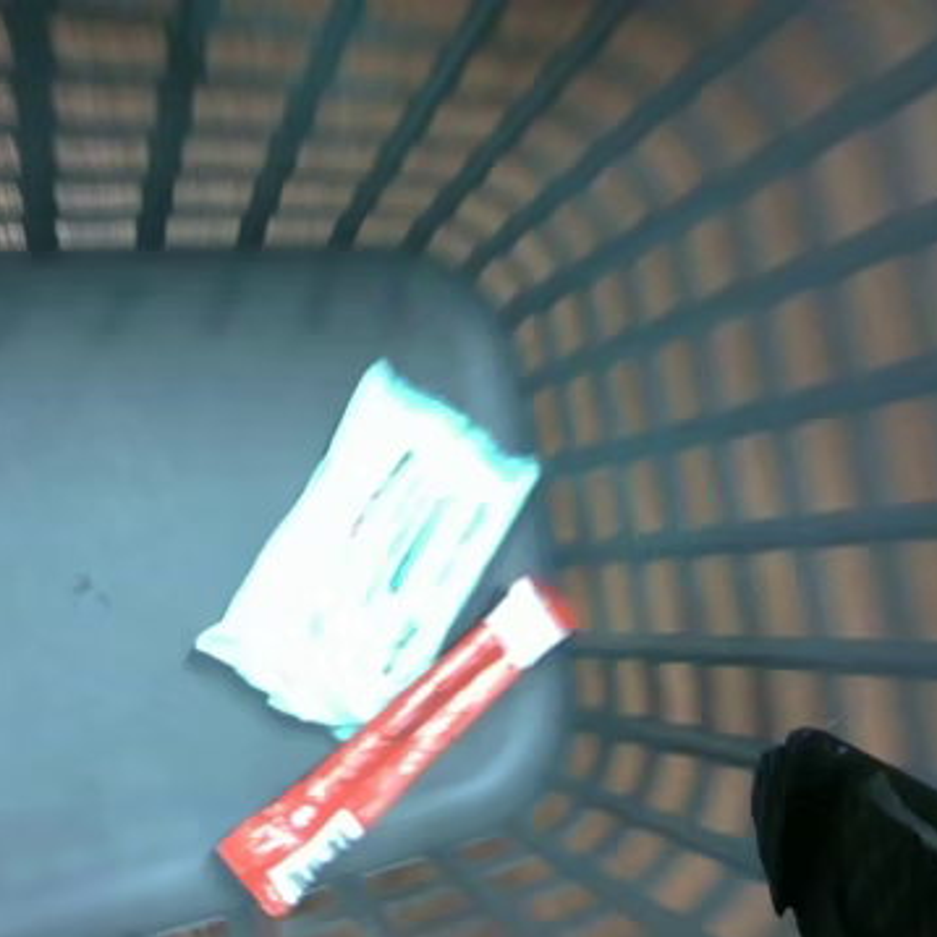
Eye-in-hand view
If you counted objects on each side of the photo's vertical midline, which side's count, left or right, would include the small red-silver packet located at column 299, row 833?
Left
Sliding the small red-silver packet located at column 299, row 833 straight sideways out of the frame, which way is the shorter trip, right or left?
Left
